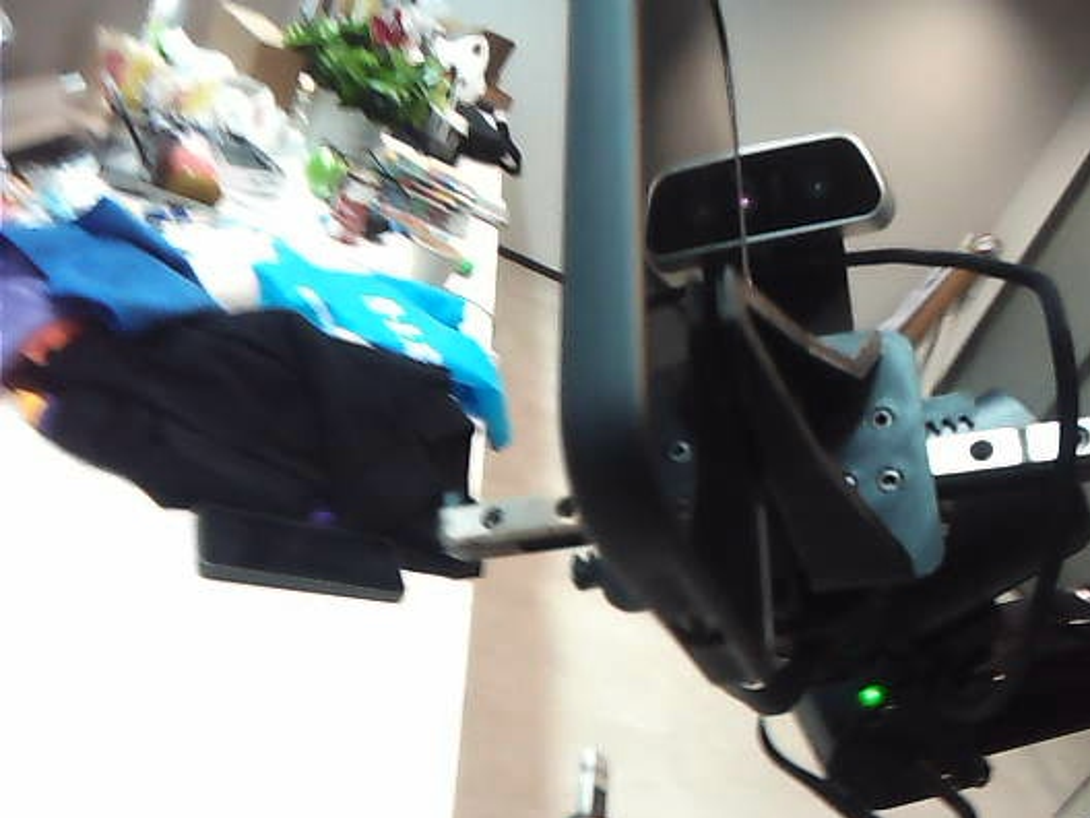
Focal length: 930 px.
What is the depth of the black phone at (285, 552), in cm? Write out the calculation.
Physical size ≈ 15.0 cm
Edge pixels: (197, 540), (397, 569)
Size in pixels = √((397 − 197)² + (569 − 540)²) = 202 px
Distance from the camera = focal length × physical size ÷ size in pixels = 930 × 15.0 ÷ 202 = 69.1 cm
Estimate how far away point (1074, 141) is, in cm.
426.2
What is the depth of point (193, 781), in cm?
52.8
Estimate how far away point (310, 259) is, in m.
1.288
